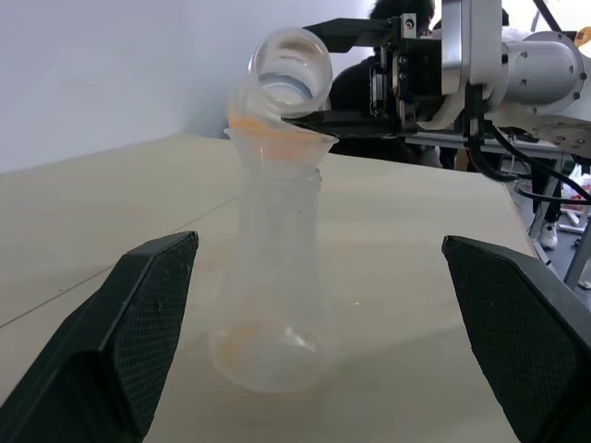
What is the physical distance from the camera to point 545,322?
0.062 meters

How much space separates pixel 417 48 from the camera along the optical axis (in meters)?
0.199

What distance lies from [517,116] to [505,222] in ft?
0.877

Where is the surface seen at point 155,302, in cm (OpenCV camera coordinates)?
(-2.8, 1.6, 7.2)

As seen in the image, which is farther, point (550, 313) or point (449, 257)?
point (449, 257)

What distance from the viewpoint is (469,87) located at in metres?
0.199

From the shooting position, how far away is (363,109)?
0.764 ft

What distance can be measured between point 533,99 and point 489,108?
0.111 ft

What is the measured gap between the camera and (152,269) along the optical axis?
0.071m

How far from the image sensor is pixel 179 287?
0.282 feet

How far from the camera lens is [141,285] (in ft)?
0.218

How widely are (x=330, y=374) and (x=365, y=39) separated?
19.6cm

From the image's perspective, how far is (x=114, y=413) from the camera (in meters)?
0.063

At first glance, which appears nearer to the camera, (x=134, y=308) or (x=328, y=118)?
(x=134, y=308)

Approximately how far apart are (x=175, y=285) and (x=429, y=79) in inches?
7.35

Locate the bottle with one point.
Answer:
[274,287]

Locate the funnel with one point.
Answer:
(282,144)

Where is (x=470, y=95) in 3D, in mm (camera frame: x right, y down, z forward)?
(97, -71, 200)

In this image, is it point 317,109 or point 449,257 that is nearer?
point 449,257
